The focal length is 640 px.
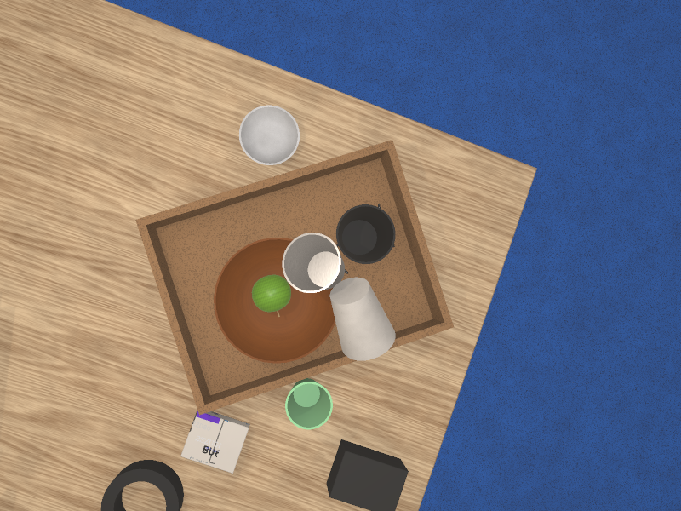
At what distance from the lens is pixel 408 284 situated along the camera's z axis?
1.04 meters

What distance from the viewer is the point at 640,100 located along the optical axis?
5.707 ft

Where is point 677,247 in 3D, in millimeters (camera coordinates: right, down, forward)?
(916, -22, 1736)

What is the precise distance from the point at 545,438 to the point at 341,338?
98.9 cm

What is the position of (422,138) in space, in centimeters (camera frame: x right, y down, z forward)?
(13.5, -19.3, 105.0)

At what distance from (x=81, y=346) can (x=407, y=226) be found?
54.2cm

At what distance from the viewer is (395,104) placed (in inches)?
66.06

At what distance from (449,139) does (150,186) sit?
489 millimetres

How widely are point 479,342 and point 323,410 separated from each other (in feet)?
2.69

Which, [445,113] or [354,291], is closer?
[354,291]

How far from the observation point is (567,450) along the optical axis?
1690 mm

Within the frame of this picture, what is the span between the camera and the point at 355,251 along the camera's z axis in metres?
1.02

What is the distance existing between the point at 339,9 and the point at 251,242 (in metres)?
0.92

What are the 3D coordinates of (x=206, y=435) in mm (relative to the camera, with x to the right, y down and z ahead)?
(-206, 276, 978)

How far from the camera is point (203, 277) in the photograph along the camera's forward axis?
100.8 cm

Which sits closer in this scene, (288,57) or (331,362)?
(331,362)

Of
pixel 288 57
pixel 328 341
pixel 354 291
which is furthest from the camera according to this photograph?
pixel 288 57

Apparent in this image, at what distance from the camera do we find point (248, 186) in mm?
947

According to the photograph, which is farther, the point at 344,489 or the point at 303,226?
the point at 303,226

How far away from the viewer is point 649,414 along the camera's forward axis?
171.4cm

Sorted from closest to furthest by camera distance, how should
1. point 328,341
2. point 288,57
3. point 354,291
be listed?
point 354,291 → point 328,341 → point 288,57

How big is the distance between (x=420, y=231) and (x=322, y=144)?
218 mm

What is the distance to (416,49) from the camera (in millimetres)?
1688
